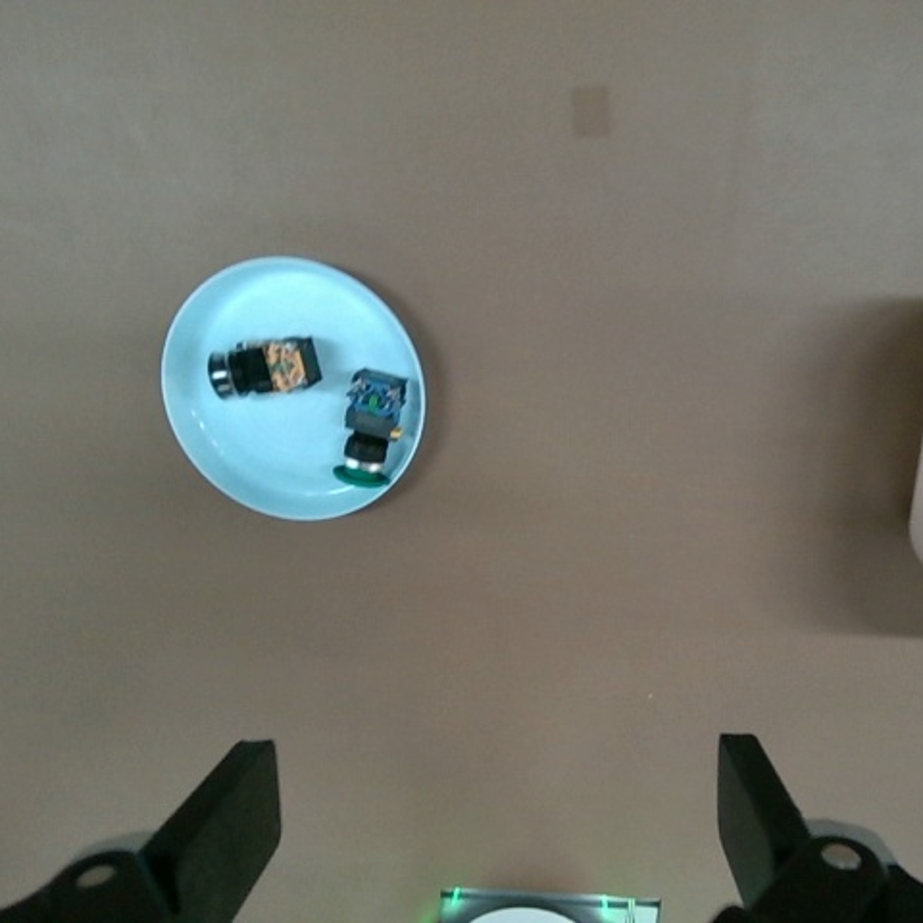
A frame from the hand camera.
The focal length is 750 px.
the light blue plate at pixel (268, 450) width estimate ... 185 mm.
